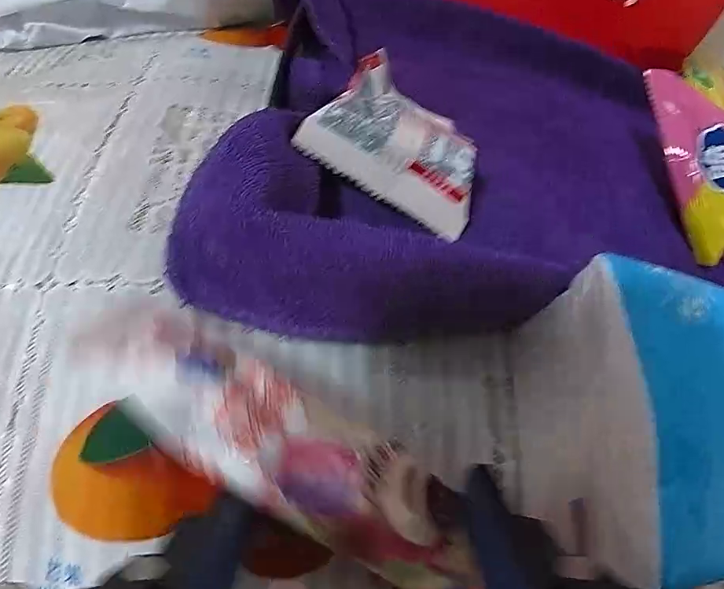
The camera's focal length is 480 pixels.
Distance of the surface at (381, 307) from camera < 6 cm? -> Nope
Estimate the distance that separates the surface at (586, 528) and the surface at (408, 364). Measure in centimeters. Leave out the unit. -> 7.2
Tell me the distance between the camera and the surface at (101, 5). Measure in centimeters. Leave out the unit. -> 20.8
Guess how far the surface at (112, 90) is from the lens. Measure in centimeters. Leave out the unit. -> 19.8
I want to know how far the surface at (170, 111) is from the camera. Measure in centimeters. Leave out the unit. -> 19.3
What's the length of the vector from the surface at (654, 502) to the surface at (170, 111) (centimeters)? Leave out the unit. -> 22.2
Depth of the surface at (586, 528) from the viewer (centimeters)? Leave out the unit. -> 9.7
